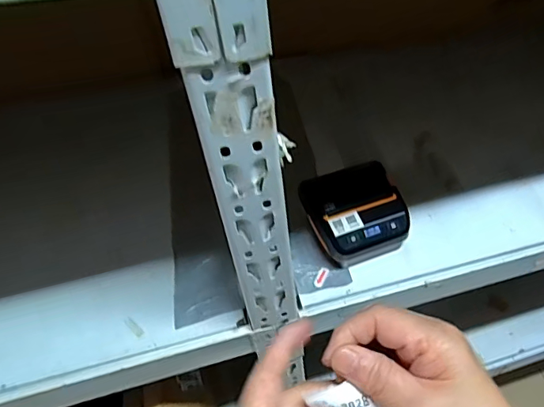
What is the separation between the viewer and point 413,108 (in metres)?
0.774

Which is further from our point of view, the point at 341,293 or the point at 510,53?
the point at 510,53

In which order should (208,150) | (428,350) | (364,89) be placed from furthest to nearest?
1. (364,89)
2. (208,150)
3. (428,350)

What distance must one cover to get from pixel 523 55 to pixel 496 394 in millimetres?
776

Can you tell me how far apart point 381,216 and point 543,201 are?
246mm

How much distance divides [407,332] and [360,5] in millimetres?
748

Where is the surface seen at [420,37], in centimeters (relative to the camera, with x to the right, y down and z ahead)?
(28.2, -31.4, 87.2)

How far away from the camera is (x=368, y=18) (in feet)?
2.836

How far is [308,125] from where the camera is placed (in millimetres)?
749

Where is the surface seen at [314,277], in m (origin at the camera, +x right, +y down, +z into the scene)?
(0.051, 0.086, 0.553)

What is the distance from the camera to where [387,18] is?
2.838ft

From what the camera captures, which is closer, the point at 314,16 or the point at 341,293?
the point at 341,293

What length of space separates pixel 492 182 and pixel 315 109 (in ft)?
0.982

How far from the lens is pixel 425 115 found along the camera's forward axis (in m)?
0.756

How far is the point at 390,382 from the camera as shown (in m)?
0.251

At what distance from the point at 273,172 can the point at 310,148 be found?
371 mm

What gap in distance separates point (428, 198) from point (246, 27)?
16.48 inches

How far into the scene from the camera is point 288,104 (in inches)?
30.32

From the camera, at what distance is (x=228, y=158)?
33.5 centimetres

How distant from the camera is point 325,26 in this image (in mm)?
863

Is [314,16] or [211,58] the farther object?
[314,16]

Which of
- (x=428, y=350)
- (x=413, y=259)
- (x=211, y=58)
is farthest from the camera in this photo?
(x=413, y=259)

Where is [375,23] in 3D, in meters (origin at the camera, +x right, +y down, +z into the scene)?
(0.195, -0.334, 0.870)
